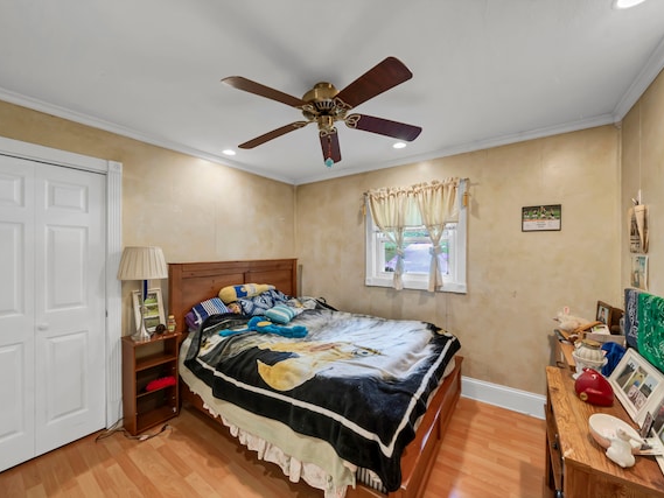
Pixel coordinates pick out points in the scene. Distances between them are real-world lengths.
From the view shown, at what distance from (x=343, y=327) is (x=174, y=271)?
178 cm

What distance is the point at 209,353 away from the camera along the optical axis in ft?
7.76

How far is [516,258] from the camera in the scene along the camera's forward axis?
8.65 feet

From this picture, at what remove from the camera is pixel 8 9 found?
133cm

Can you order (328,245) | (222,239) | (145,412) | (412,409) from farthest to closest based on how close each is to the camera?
(328,245) → (222,239) → (145,412) → (412,409)

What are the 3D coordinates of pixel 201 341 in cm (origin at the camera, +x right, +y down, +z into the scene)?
(-116, 82, 253)

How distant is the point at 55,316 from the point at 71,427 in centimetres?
91

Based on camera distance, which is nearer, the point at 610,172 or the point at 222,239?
the point at 610,172

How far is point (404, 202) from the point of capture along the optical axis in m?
3.24

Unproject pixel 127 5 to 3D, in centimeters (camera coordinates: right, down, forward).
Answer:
(-92, -110, 129)

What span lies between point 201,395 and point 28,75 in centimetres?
252

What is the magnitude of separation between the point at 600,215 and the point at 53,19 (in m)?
3.83

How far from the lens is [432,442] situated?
1948 mm

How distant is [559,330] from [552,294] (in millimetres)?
429

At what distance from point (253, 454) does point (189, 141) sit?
2.84 meters

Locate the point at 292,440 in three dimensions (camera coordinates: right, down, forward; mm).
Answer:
(-227, 1128, 1644)

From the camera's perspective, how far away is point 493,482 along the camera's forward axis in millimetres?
1795

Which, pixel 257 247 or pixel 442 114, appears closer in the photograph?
pixel 442 114

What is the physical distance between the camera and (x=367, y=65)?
1636 millimetres

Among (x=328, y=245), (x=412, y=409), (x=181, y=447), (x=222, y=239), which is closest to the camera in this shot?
(x=412, y=409)

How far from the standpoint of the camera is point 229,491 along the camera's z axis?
180cm

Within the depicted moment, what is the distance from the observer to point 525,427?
7.69 feet

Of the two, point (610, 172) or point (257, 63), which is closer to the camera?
point (257, 63)
